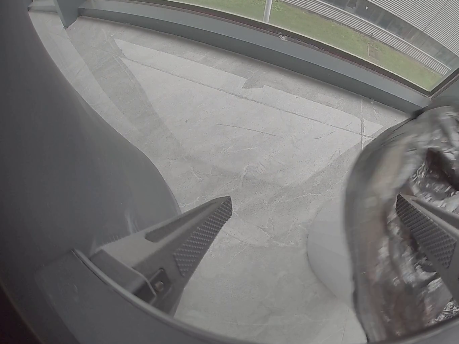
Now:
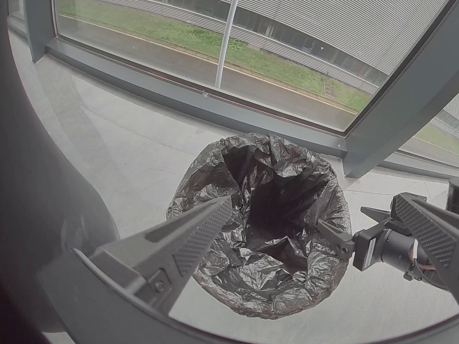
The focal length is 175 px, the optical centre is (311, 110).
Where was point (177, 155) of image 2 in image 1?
[255, 107]
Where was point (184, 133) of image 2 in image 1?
[260, 81]
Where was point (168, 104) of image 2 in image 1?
[237, 47]
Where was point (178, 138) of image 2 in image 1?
[254, 88]
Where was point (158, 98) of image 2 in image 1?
[225, 41]
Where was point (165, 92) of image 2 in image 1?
[234, 33]
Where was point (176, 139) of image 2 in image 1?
[251, 89]
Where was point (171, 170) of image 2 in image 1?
[250, 126]
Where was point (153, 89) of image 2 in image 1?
[218, 30]
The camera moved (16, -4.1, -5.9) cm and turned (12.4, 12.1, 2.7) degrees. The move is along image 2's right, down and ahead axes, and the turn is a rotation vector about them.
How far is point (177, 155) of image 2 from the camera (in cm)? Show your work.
In image 1: (255, 107)
Lens distortion: too large to triangulate
Estimated depth ≈ 37.8 cm
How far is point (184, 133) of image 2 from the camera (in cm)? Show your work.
In image 1: (260, 81)
Lens distortion: too large to triangulate
Estimated depth ≈ 42.6 cm
